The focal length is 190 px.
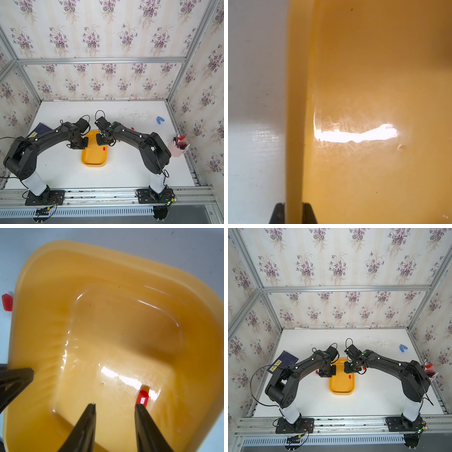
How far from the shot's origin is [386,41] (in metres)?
0.117

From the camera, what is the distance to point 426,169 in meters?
0.166

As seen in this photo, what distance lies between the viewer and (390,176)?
16.0cm

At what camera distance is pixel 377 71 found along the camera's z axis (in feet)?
0.403

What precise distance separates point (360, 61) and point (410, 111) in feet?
0.165

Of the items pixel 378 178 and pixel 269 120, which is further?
pixel 378 178

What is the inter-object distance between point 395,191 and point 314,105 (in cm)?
10.0

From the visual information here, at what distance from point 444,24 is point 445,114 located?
0.056 metres

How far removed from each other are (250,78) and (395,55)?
0.087m

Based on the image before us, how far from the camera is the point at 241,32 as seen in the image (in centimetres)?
8.9

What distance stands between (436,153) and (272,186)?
12.5 cm

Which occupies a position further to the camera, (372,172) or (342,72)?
(372,172)

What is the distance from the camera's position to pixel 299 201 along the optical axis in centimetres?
7.4

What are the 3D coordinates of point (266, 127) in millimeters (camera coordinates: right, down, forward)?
(-48, 9, 115)

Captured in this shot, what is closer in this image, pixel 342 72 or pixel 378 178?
pixel 342 72

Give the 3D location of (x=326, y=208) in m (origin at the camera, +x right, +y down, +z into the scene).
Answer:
(-0.012, 0.072, 0.154)

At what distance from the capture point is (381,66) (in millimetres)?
122

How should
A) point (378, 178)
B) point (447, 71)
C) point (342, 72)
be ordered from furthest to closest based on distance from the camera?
point (378, 178) > point (447, 71) > point (342, 72)

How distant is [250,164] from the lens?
0.121 metres

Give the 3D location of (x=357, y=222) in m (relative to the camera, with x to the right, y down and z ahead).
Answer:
(0.013, 0.089, 0.172)

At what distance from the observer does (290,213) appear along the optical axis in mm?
71

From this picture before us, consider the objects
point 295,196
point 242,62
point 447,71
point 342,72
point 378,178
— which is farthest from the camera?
point 378,178

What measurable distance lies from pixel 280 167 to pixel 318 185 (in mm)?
32
